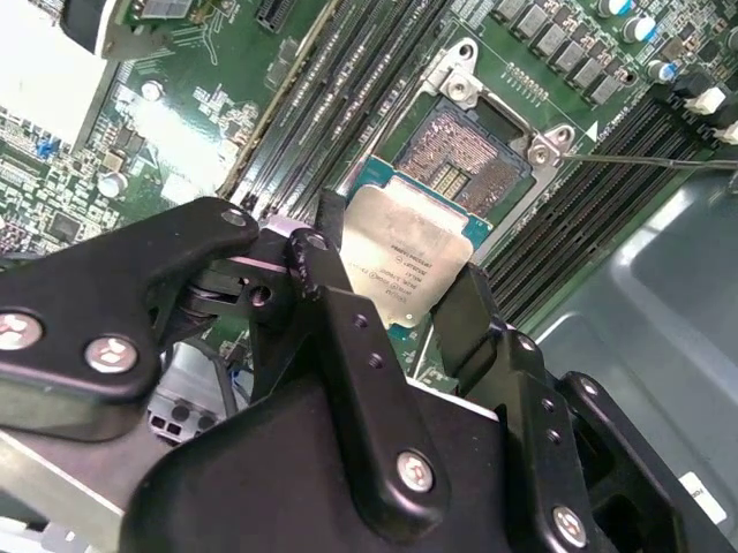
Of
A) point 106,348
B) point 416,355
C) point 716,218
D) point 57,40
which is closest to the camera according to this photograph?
point 106,348

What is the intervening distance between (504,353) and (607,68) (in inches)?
5.49

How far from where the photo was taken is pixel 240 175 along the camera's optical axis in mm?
198

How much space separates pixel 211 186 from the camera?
0.659 feet

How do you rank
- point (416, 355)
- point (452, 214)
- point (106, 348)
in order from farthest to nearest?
point (416, 355) → point (452, 214) → point (106, 348)

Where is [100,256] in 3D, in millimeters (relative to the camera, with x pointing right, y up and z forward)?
(-44, 3, 74)

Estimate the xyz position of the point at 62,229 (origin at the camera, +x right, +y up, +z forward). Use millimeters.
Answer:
(-140, 20, 207)

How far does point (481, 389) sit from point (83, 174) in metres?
0.19

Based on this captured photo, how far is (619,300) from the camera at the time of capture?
0.21 m

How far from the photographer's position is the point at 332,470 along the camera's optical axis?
6.4cm

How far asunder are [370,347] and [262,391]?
0.03 meters

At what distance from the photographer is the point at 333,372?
7.5 centimetres

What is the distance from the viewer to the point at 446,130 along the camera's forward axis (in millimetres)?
190

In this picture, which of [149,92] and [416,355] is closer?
[149,92]

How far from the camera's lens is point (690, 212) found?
206 millimetres

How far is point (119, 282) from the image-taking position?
2.80 inches

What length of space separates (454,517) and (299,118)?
0.529 ft

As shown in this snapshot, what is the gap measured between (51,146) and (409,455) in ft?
0.66

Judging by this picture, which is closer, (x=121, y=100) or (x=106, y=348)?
(x=106, y=348)

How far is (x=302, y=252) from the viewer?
0.343 ft

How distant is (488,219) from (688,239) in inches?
3.43

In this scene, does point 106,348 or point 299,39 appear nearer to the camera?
point 106,348

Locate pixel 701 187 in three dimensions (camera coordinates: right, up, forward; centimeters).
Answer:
(15.2, 4.0, 20.6)
